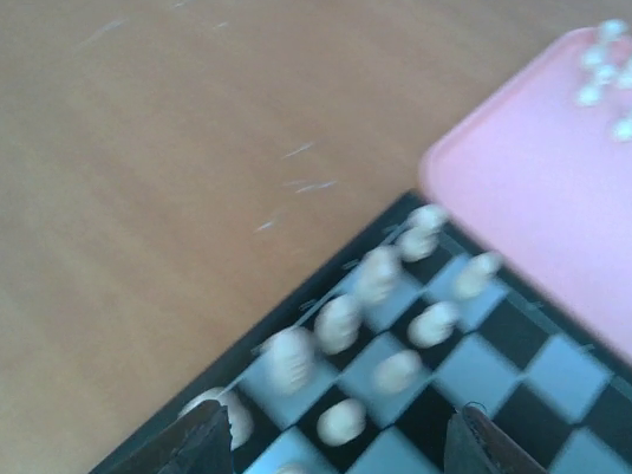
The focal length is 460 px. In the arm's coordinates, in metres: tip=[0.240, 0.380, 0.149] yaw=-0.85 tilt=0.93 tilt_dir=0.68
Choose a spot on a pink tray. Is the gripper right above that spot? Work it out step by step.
Pink tray: at (530, 174)
Going straight down, the gripper lands at: (329, 471)
Offset right in the picture ≈ 0.125 m
Offset up in the picture ≈ 0.177 m
Picture right, in the arm's axes = (cos(yaw), sin(yaw)) = (cos(-0.85), sin(-0.85)) = (0.660, -0.751)
Picture up, in the arm's axes = (-sin(yaw), cos(yaw)) = (0.751, 0.660)
Move = offset right · picture right + offset up · picture up = 0.125 · (0.660, -0.751) + 0.177 · (0.751, 0.660) = (0.215, 0.023) m
Goal = tip + move = (0.240, 0.380) + (0.215, 0.023) = (0.455, 0.403) m
Length of the move = √(0.215² + 0.023²) = 0.216 m
Lined up (within 0.02 m)? 0.216 ≥ 0.02, so no
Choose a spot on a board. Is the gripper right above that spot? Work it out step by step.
Board: at (606, 434)
Going straight down, the gripper lands at: (329, 471)
Offset right in the picture ≈ 0.130 m
Offset up in the picture ≈ 0.018 m
Picture right, in the arm's axes = (cos(yaw), sin(yaw)) = (cos(-0.85), sin(-0.85)) = (0.660, -0.751)
Picture up, in the arm's axes = (-sin(yaw), cos(yaw)) = (0.751, 0.660)
Move = offset right · picture right + offset up · picture up = 0.130 · (0.660, -0.751) + 0.018 · (0.751, 0.660) = (0.099, -0.086) m
Goal = tip + move = (0.240, 0.380) + (0.099, -0.086) = (0.339, 0.294) m
Length of the move = √(0.099² + (-0.086)²) = 0.131 m
Lined up (within 0.02 m)? 0.131 ≥ 0.02, so no
